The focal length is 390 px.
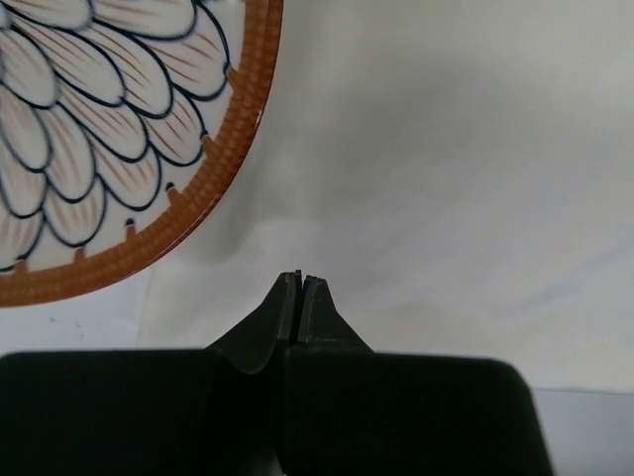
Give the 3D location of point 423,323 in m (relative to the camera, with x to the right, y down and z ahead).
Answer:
(0.059, 0.045, 0.215)

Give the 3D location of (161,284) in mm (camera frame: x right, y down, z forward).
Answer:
(-73, 20, 183)

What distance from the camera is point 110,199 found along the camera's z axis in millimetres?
137

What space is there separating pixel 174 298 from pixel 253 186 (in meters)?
0.073

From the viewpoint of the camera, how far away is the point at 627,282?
208 mm

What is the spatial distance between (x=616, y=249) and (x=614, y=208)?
2.7cm

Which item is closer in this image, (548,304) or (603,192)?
(603,192)

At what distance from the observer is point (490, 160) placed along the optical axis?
6.35 inches

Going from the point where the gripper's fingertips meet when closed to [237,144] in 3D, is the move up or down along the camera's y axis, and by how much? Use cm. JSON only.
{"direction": "up", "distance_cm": 4.5}

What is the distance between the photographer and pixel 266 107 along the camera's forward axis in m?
0.140

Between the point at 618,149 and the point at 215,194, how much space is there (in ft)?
0.539

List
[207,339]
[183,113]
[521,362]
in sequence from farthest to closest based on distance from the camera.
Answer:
[521,362] > [207,339] > [183,113]

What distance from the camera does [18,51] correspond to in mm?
124

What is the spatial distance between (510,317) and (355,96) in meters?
0.157

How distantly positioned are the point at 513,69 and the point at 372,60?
0.053 metres

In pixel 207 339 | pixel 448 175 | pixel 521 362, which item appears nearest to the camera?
pixel 448 175

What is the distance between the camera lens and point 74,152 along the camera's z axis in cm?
13.7

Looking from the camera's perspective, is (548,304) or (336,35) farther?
(548,304)

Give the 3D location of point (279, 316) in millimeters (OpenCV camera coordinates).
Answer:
(-10, 20, 102)

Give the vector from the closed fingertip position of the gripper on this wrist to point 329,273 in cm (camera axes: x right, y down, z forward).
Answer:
(1.2, -0.1, 3.9)

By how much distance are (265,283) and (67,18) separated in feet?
0.406

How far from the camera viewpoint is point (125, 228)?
0.134 meters

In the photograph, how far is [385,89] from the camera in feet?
0.463

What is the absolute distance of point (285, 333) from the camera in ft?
0.300

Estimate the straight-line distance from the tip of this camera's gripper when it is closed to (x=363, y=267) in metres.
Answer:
0.048

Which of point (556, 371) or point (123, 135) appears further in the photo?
point (556, 371)

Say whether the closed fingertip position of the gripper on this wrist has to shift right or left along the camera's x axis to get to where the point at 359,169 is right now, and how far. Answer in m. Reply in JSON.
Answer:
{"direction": "right", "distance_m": 0.023}
